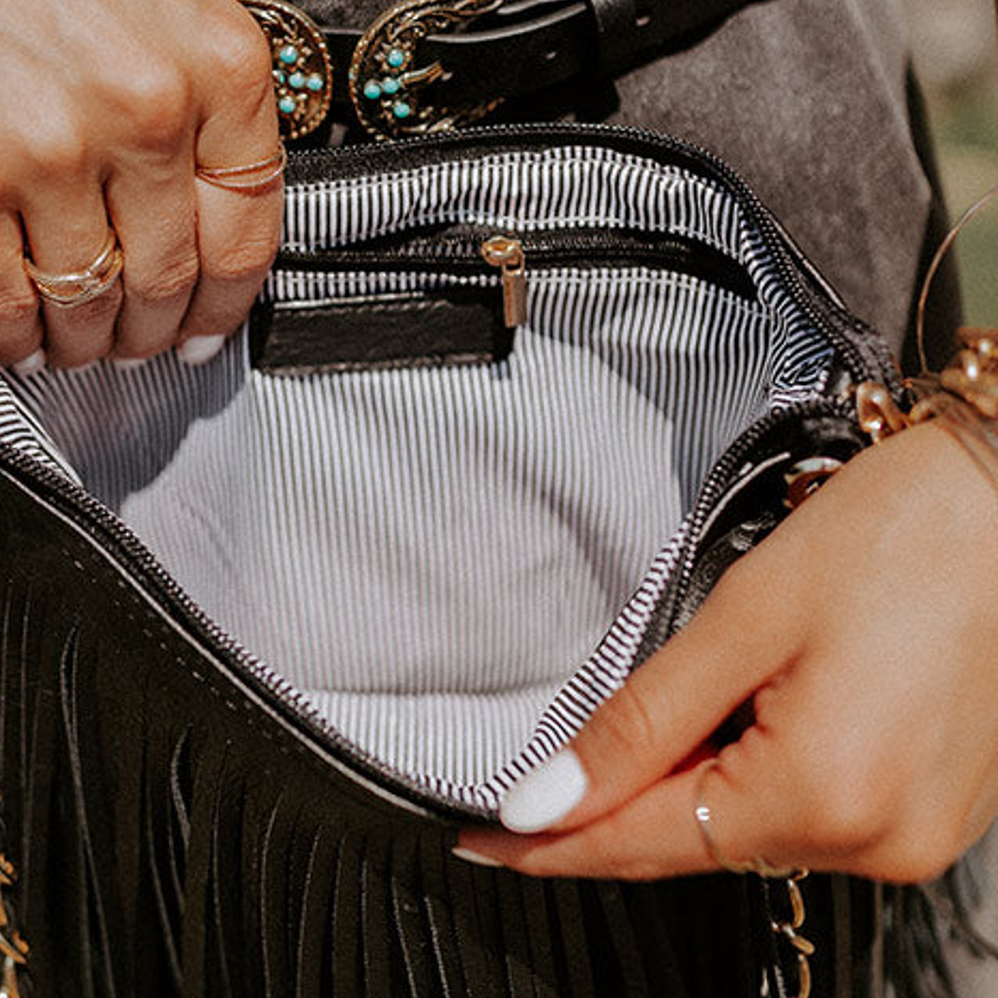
How long do you think the silver concho belt buckle located at column 375, row 63 is in metres? Answer in a sentence.

The longest side of the silver concho belt buckle located at column 375, row 63 is approximately 0.056 metres.

